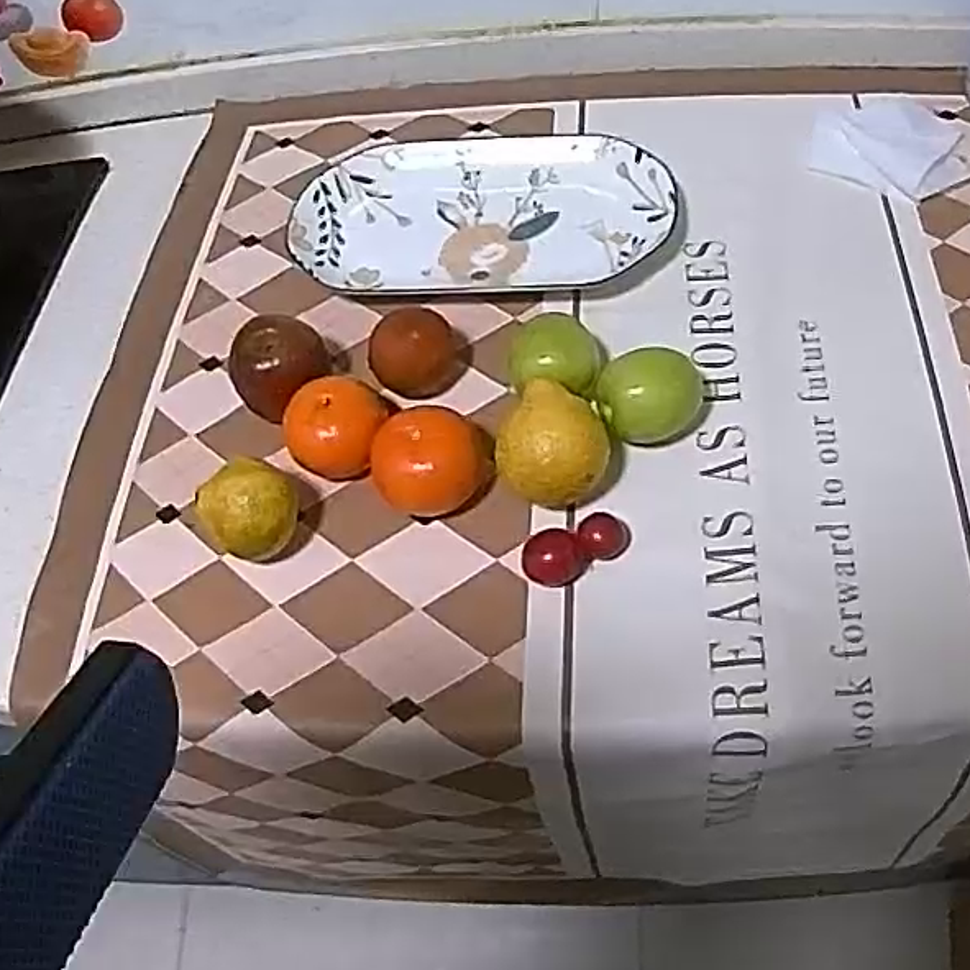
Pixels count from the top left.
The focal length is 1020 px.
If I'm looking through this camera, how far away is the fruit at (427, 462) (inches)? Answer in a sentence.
It's 21.7 inches away.
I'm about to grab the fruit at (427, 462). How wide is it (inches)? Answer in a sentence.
I'd put it at 2.8 inches.
